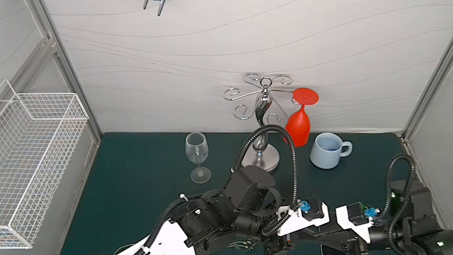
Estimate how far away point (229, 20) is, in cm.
92.6
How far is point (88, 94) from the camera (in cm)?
112.1
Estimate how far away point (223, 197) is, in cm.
53.4
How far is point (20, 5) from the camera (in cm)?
84.8
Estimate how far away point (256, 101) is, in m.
0.967
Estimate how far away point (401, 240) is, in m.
0.570
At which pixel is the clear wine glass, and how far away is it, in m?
(196, 144), 0.990 m
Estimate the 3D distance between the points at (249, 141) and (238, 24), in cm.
56.9
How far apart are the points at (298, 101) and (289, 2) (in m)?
0.269
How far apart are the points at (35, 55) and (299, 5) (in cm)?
73.0
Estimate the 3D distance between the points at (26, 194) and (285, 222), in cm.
46.5
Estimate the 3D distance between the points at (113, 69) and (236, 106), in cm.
44.1
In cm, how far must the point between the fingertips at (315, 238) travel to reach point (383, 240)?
12.3
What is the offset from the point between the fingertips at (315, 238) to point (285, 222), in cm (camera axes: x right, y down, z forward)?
-7.5, -5.2, -11.1
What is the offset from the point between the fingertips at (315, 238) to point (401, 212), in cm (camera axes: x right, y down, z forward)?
14.0, -6.0, -6.0
